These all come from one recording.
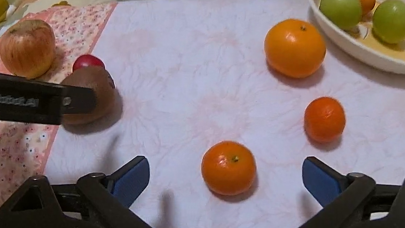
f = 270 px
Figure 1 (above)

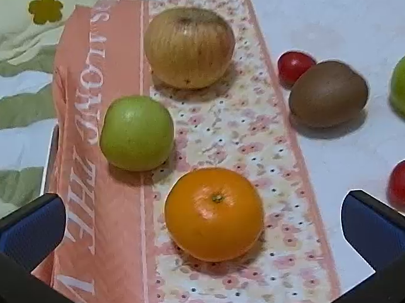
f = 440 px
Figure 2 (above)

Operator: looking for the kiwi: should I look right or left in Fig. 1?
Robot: Left
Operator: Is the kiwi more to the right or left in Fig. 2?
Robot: Right
